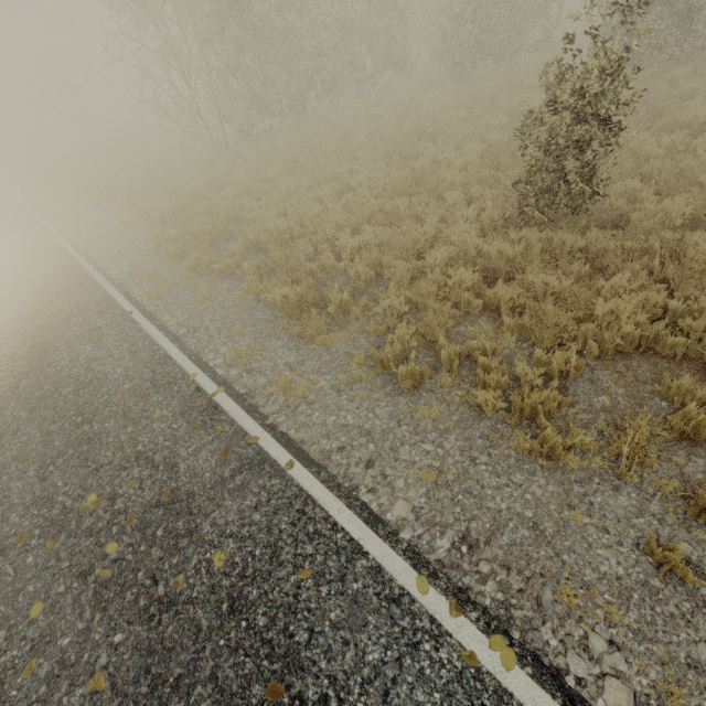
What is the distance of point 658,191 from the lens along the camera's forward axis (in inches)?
286

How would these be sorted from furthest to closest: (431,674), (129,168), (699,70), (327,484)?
(129,168)
(699,70)
(327,484)
(431,674)

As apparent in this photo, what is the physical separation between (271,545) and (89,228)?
1434 cm

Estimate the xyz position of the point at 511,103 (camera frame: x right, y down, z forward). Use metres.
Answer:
(5.21, -8.23, 11.62)

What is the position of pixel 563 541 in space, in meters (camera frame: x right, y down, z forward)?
(1.94, 1.73, 3.26)

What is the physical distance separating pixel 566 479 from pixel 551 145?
490 centimetres

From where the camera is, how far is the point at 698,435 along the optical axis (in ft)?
11.8

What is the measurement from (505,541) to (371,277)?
4.82 meters

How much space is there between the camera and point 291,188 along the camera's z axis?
10.8m

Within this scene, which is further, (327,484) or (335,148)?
(335,148)

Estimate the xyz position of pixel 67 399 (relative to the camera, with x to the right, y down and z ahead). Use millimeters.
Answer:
(-4705, 774, 5824)

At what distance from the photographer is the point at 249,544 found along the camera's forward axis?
361 cm

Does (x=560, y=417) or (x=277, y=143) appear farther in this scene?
(x=277, y=143)

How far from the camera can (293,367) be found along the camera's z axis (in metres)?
5.61

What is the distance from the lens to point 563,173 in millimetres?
5871

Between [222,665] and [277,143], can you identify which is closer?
[222,665]

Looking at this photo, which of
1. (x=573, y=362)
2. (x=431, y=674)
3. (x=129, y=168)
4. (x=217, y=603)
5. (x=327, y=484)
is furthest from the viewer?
(x=129, y=168)

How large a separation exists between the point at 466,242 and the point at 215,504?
5679mm

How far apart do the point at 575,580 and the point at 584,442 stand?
4.41 ft

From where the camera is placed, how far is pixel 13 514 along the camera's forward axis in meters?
4.40

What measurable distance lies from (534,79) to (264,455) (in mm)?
16683
